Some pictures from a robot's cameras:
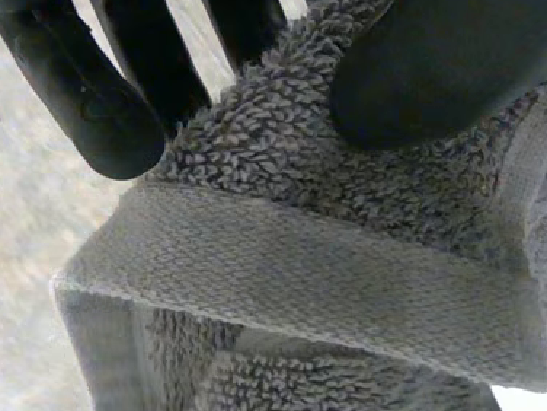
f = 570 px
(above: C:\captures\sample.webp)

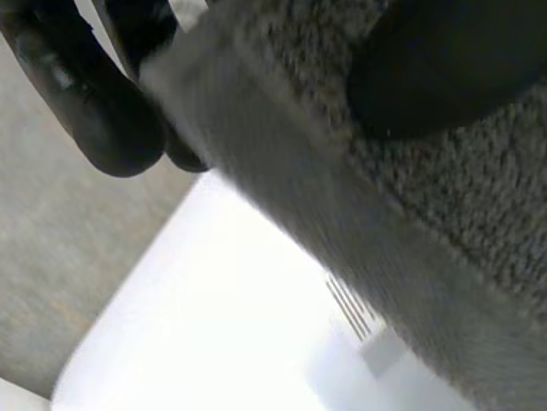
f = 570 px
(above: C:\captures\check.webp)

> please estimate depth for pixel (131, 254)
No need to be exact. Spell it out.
Sixty-four centimetres.
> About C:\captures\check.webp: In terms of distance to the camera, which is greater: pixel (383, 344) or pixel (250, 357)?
Pixel (250, 357).
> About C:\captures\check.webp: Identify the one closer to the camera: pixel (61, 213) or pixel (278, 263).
Pixel (278, 263).
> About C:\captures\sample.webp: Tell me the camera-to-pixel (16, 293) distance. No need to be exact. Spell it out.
Sixty-two centimetres.
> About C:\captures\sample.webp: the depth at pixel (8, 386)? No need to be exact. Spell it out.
Sixty-three centimetres.
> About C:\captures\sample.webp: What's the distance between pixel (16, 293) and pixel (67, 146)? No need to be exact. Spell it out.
Seventeen centimetres.
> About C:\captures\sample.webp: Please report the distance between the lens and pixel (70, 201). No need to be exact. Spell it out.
Sixty-three centimetres.
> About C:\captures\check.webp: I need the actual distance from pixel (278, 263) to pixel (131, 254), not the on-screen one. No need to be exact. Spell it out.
Thirty-one centimetres.
